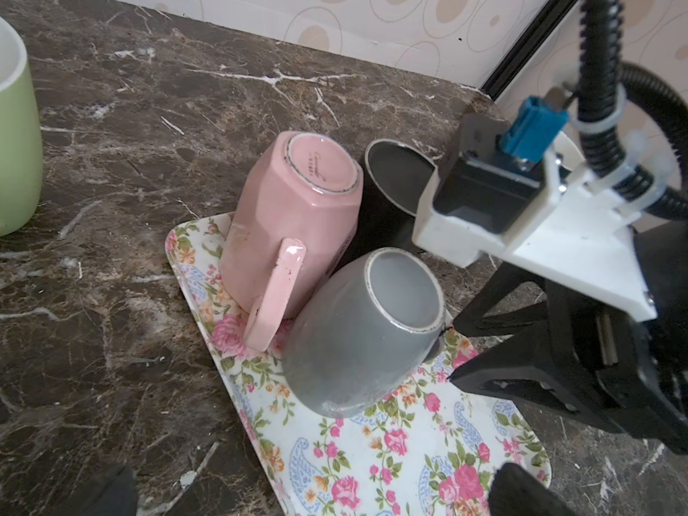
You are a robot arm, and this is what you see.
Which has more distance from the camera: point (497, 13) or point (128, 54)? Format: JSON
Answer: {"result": "point (497, 13)"}
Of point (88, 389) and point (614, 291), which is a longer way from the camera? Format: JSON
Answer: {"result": "point (88, 389)"}
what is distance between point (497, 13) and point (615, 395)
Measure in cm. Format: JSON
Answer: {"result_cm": 73.3}
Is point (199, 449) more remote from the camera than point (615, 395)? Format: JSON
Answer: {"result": true}
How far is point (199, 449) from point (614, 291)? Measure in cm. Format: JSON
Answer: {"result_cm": 21.8}
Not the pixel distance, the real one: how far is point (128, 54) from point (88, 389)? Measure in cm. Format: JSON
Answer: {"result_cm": 32.4}
